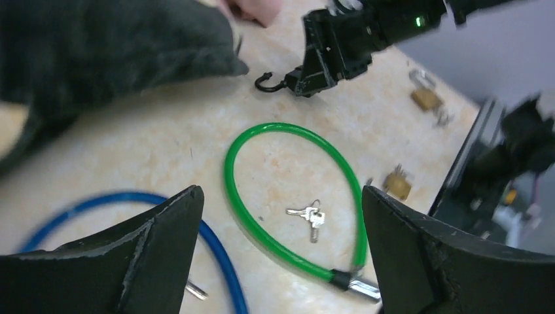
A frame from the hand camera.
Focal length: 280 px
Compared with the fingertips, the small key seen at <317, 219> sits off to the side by 4.3 cm right.
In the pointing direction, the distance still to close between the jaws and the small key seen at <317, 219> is 8.7 cm.
